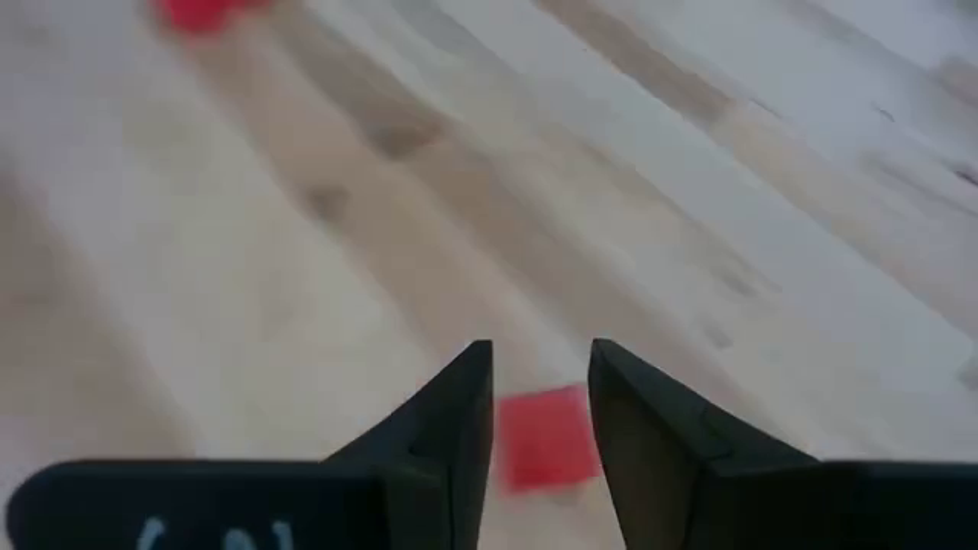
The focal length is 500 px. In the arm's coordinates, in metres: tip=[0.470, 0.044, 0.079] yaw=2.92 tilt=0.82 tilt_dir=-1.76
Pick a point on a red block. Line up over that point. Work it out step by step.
Red block: at (544, 436)
Going straight down, the gripper lands at: (533, 425)
Offset right in the image ≈ 0.004 m
Offset up in the image ≈ -0.003 m
Image right, in the arm's axes = (cos(yaw), sin(yaw)) = (cos(2.92), sin(2.92)) = (-0.976, 0.220)
Image up, in the arm's axes = (-sin(yaw), cos(yaw)) = (-0.220, -0.976)
Move = offset right · image right + offset up · image up = 0.004 · (-0.976, 0.220) + (-0.003) · (-0.220, -0.976) = (-0.003, 0.004) m
Target = tip + move = (0.470, 0.044) + (-0.003, 0.004) = (0.467, 0.048) m
Distance to move = √((-0.003)² + 0.004²) = 0.005 m
Lined up to begin with (within 0.02 m)? 0.005 < 0.02, so yes
